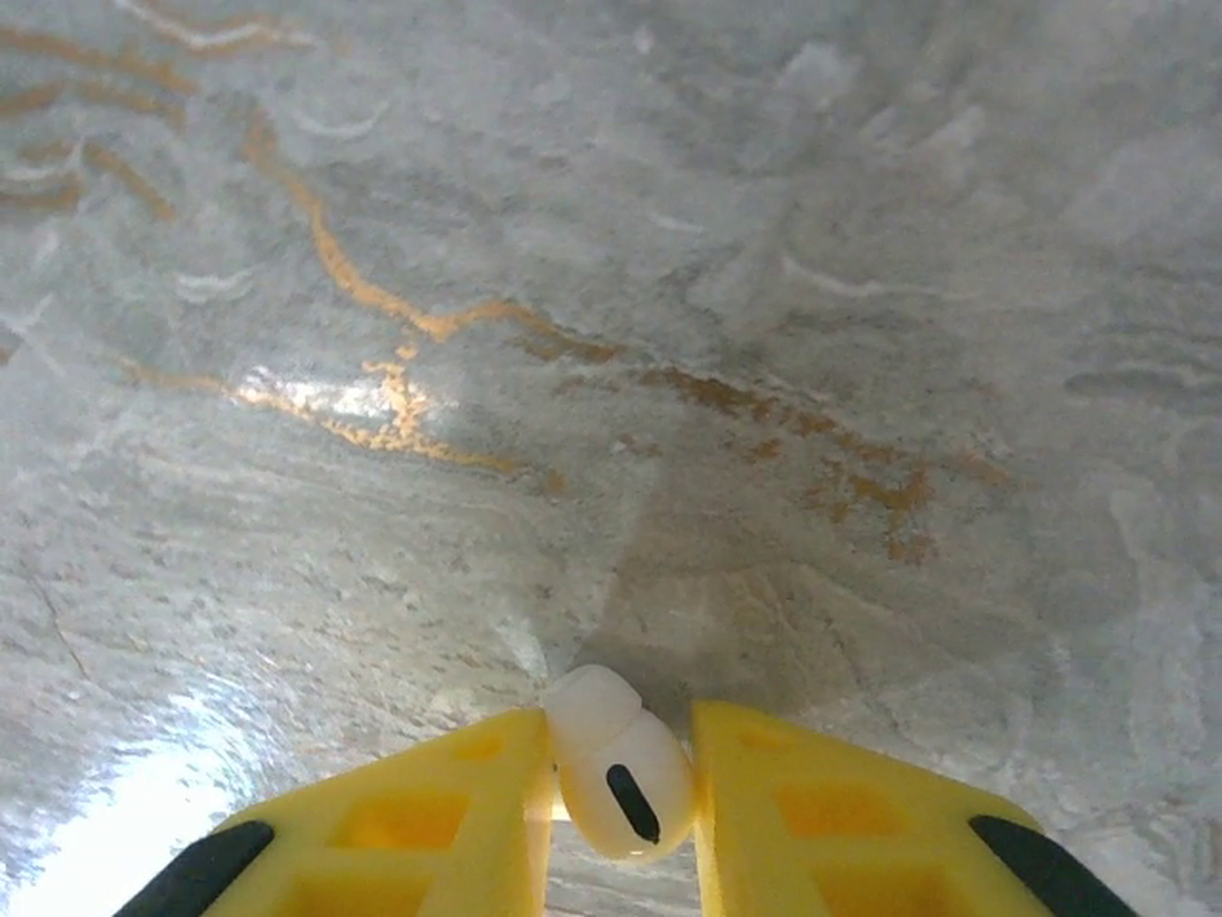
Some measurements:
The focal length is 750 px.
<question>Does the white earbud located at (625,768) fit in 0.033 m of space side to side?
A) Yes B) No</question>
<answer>A</answer>
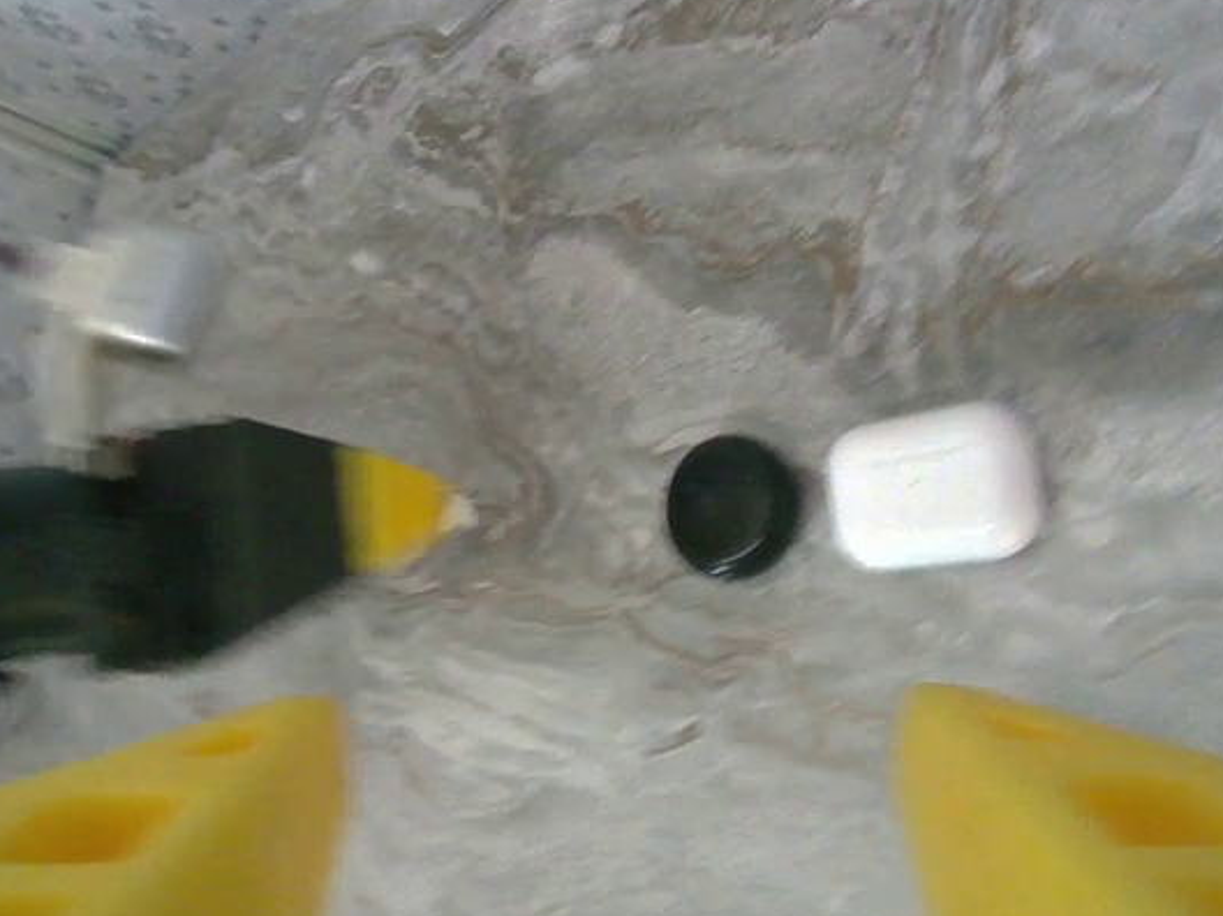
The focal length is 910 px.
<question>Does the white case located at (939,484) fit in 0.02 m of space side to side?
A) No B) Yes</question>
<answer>A</answer>
